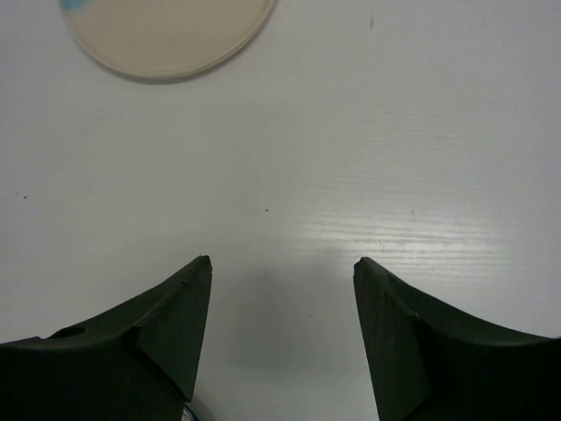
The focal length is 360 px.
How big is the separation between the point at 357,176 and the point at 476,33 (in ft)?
0.51

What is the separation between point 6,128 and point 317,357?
0.34 meters

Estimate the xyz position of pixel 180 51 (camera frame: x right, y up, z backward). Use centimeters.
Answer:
(-8.7, 13.9, -31.5)

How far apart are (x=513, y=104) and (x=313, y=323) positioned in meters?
0.23

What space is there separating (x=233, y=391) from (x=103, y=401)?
233mm

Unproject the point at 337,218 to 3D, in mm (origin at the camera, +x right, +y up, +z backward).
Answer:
(45, -6, -280)

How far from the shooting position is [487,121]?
0.28m

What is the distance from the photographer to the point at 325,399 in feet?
0.86

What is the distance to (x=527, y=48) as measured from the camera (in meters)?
0.28

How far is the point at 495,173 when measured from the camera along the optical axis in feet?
0.89

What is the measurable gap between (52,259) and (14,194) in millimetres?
71

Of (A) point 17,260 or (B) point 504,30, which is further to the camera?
(A) point 17,260

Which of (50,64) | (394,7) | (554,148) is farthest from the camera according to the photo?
(50,64)

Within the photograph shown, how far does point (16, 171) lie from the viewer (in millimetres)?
321

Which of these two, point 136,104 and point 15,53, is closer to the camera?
point 136,104

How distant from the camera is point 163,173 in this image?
0.30 m

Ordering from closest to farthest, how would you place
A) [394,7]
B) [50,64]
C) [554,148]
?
[554,148] → [394,7] → [50,64]

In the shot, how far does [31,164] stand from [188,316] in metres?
0.29

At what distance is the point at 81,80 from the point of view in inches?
12.86

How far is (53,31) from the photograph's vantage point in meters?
0.34

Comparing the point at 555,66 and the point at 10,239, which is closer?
the point at 555,66

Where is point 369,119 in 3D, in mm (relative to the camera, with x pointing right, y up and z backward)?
(72, 73, -289)

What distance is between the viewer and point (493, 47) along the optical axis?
0.934ft
